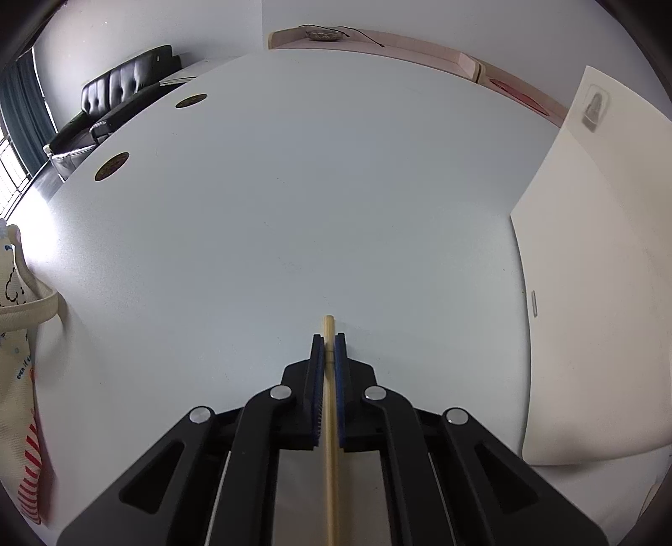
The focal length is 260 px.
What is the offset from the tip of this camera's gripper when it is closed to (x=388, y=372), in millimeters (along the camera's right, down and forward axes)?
(33, 19, 15)

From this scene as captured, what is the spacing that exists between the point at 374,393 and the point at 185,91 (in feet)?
2.120

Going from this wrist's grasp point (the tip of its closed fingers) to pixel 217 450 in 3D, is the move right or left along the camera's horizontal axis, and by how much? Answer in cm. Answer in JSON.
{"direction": "left", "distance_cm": 3.6}

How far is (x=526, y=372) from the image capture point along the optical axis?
145 mm

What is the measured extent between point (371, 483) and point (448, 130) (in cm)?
40.8

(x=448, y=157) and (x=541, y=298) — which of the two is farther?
(x=448, y=157)

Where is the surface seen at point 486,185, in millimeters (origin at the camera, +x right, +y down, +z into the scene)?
(173, -109, 242)

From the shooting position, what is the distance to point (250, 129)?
26.9 centimetres

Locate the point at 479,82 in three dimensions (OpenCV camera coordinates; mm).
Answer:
(528, -726, 613)

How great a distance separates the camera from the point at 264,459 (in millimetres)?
52

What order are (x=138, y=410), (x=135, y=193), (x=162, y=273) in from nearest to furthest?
1. (x=138, y=410)
2. (x=162, y=273)
3. (x=135, y=193)

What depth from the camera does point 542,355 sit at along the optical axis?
0.400ft

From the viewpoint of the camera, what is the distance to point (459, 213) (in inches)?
8.40

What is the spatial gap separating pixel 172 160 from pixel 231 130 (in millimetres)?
83

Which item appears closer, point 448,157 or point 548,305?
point 548,305

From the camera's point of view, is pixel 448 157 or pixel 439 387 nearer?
pixel 439 387

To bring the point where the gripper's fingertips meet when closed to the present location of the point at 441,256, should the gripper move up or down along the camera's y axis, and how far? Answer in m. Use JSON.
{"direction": "up", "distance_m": 0.055}

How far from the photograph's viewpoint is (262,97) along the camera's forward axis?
327mm

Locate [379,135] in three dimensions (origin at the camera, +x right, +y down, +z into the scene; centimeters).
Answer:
(5.4, -17.5, 27.0)

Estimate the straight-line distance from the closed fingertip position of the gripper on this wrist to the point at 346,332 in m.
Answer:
0.028

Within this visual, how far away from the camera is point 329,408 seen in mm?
127

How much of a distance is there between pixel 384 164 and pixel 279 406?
9.43 inches

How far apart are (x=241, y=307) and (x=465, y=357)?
0.151 m

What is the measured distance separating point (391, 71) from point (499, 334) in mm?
607

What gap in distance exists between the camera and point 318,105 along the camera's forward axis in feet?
1.013

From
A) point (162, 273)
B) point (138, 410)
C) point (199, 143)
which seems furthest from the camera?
point (199, 143)

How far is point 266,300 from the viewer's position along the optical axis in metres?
0.164
